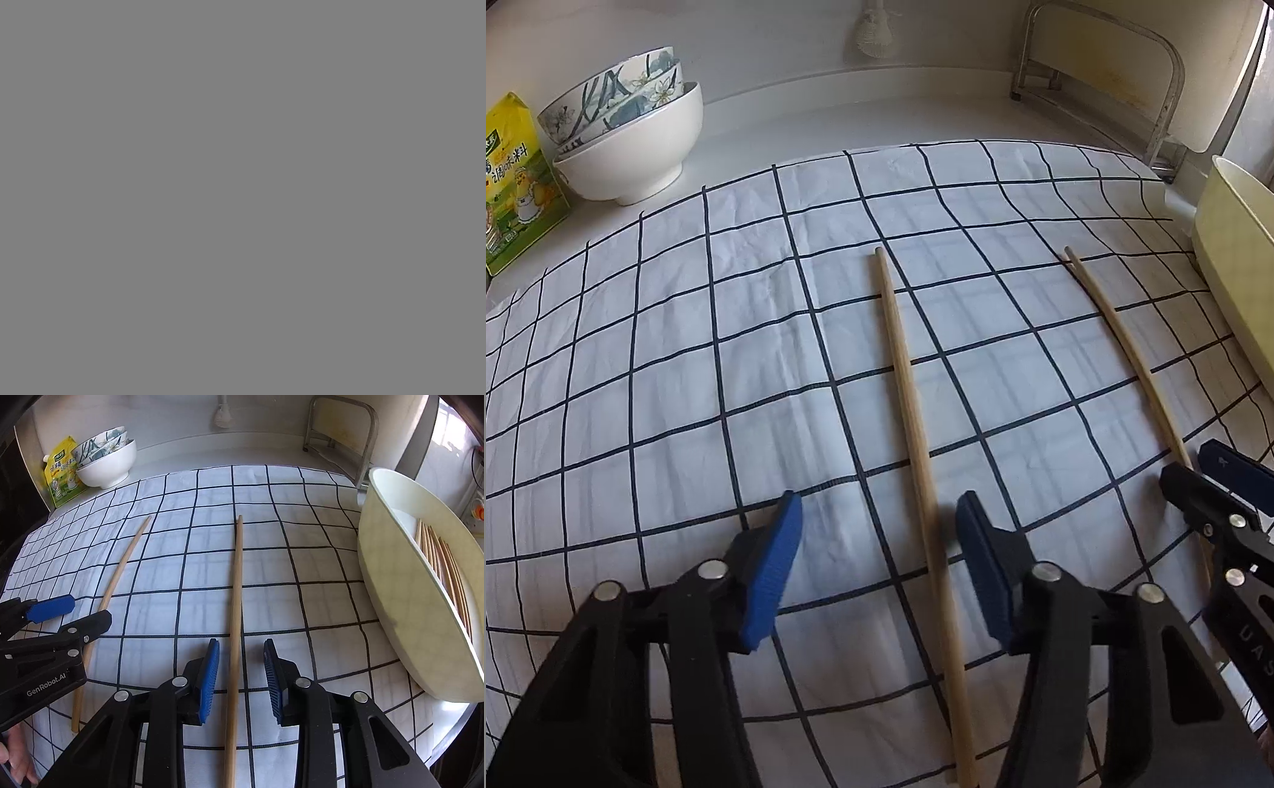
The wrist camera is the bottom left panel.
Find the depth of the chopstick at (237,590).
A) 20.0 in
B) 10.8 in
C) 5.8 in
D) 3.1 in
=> C
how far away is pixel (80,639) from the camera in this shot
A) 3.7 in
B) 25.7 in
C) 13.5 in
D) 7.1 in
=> A
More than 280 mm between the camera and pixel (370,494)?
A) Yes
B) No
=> B
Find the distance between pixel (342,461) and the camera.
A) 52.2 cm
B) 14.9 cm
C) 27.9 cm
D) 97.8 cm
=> C
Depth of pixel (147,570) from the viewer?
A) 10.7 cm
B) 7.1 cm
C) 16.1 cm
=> C
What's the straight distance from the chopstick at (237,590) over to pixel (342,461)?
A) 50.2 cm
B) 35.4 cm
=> B
